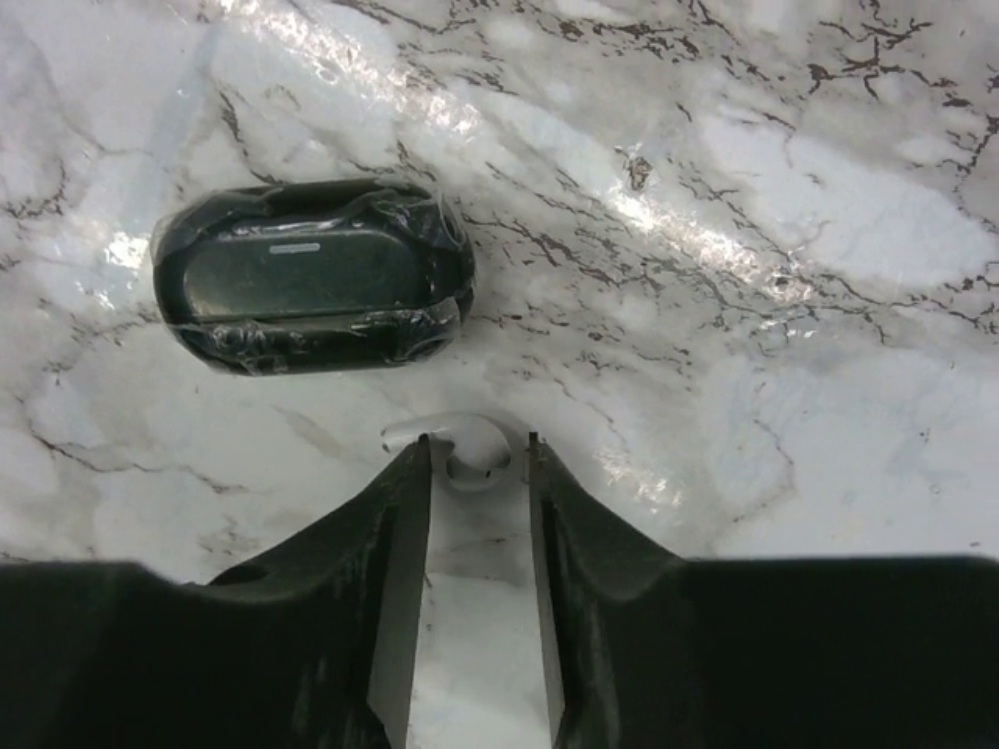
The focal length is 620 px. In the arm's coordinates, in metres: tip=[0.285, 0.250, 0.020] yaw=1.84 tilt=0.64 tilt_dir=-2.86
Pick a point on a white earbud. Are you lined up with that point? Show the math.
White earbud: pixel (472, 453)
Going straight down, the gripper lands at: (479, 451)
Offset right in the image ≈ -0.002 m
Offset up in the image ≈ 0.000 m
Image right, in the arm's axes = (cos(yaw), sin(yaw)) = (cos(1.84), sin(1.84)) = (-0.266, 0.964)
Image up, in the arm's axes = (-sin(yaw), cos(yaw)) = (-0.964, -0.266)
Move = offset right · image right + offset up · image up = -0.002 · (-0.266, 0.964) + 0.000 · (-0.964, -0.266) = (0.001, -0.002) m
Goal = tip + move = (0.285, 0.250) + (0.001, -0.002) = (0.286, 0.248) m
Length of the move = √(0.001² + (-0.002)²) = 0.002 m
Lined up (within 0.02 m)? 0.002 < 0.02, so yes
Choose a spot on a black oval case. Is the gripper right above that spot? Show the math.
Black oval case: pixel (314, 280)
Going straight down, the gripper lands at: (479, 451)
Offset right in the image ≈ -0.031 m
Offset up in the image ≈ 0.045 m
Image right, in the arm's axes = (cos(yaw), sin(yaw)) = (cos(1.84), sin(1.84)) = (-0.266, 0.964)
Image up, in the arm's axes = (-sin(yaw), cos(yaw)) = (-0.964, -0.266)
Move = offset right · image right + offset up · image up = -0.031 · (-0.266, 0.964) + 0.045 · (-0.964, -0.266) = (-0.035, -0.042) m
Goal = tip + move = (0.285, 0.250) + (-0.035, -0.042) = (0.250, 0.208) m
Length of the move = √((-0.035)² + (-0.042)²) = 0.055 m
Lined up (within 0.02 m)? 0.055 ≥ 0.02, so no
